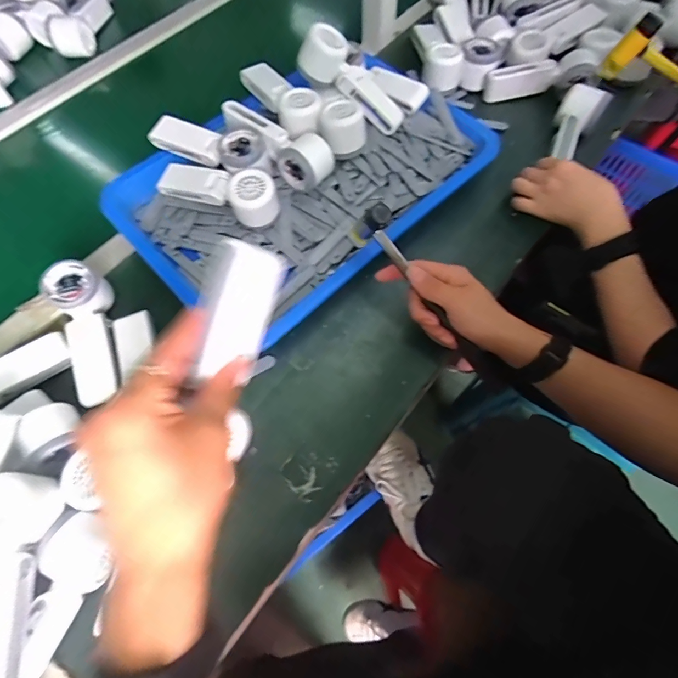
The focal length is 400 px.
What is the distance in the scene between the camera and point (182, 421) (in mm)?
216

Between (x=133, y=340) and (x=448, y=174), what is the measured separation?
46.1 cm

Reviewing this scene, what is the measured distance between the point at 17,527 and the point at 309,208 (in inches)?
17.91

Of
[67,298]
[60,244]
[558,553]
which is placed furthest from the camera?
[60,244]

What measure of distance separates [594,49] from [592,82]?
0.066m

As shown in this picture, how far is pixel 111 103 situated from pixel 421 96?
4.563 feet

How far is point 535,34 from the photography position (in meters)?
0.611

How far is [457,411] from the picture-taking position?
116.9cm

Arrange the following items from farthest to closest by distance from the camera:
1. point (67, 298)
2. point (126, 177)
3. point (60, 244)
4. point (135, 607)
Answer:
point (60, 244)
point (126, 177)
point (67, 298)
point (135, 607)

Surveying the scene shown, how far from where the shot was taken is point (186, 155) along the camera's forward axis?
537mm

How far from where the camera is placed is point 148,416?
0.672 feet

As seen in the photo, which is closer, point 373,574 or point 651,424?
point 651,424

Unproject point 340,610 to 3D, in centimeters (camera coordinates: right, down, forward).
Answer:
(0.3, 68.8, 100.6)

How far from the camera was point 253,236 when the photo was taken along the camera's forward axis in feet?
1.694

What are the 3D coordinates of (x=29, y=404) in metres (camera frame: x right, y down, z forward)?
(-0.332, 0.070, 0.427)

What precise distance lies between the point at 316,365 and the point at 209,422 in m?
0.240

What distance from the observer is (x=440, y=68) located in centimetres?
61.6

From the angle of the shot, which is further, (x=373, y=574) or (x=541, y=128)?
(x=373, y=574)

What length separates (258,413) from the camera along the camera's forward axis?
43.6cm

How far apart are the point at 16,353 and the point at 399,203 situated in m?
0.490

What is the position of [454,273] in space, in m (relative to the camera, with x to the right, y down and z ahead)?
(0.120, -0.068, 0.413)

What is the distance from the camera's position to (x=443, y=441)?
1.164 m

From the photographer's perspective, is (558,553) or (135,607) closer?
(135,607)
